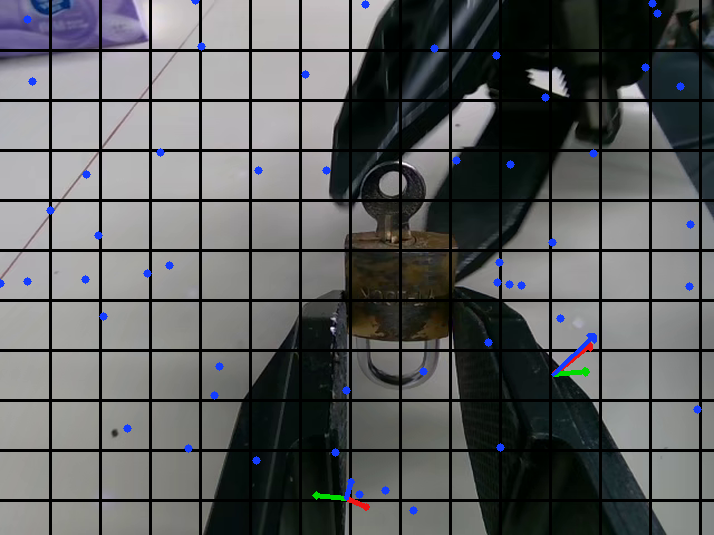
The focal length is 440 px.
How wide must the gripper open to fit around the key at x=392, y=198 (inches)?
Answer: approx. 0.5 inches
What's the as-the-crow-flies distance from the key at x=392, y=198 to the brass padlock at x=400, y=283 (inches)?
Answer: approx. 0.7 inches
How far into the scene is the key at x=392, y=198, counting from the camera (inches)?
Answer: approx. 3.7 inches
